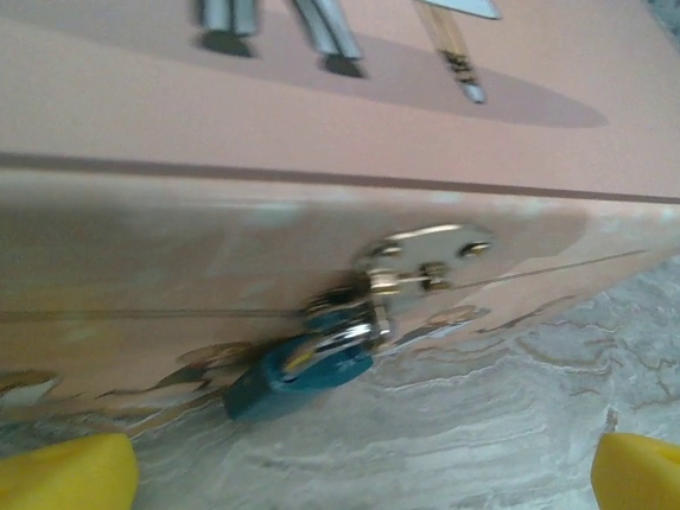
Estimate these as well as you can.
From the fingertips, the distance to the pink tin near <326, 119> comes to 7 cm.
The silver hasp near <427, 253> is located 5 cm from the end effector's fingertips.
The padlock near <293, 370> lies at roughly 8 cm from the camera.
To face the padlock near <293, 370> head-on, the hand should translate 1 cm left and 2 cm up.
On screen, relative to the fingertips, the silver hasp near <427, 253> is higher.
